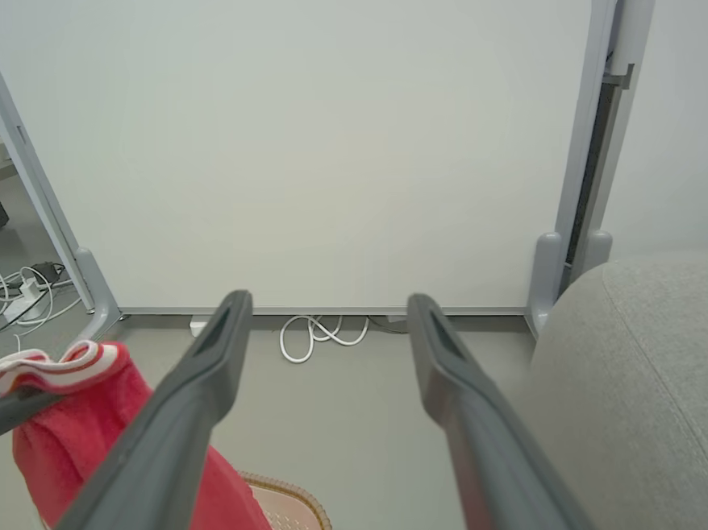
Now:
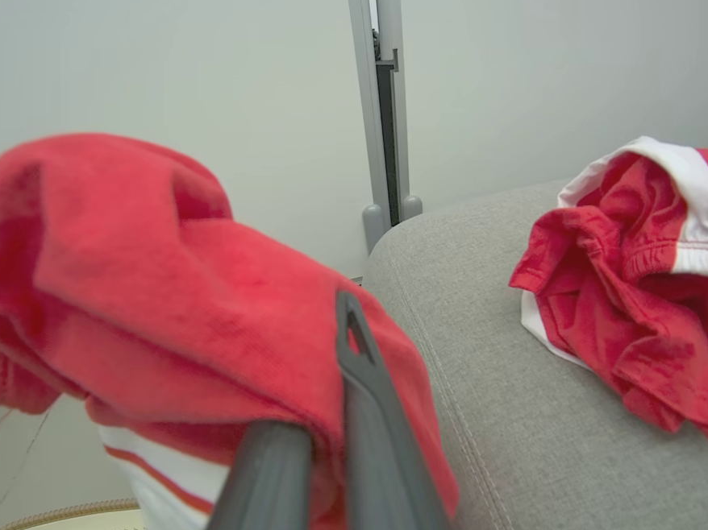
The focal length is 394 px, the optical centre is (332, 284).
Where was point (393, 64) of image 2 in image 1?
[621, 82]
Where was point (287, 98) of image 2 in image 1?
[492, 104]
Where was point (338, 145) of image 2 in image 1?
[533, 162]
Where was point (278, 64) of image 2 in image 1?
[493, 67]
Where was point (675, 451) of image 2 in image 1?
out of view
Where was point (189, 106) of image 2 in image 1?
[388, 100]
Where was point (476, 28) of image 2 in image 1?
out of view
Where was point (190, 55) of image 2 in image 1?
[405, 48]
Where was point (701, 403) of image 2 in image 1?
out of view
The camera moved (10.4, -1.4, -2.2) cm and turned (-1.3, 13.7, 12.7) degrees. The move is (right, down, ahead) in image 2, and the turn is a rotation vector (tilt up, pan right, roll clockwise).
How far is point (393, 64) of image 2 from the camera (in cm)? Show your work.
Same point in image 1: (621, 82)
Lens distortion: too large to triangulate
Estimated depth ≈ 62.4 cm
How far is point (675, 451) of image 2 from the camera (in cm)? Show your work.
Same point in image 1: out of view, so can't triangulate
Estimated depth ≈ 19.4 cm
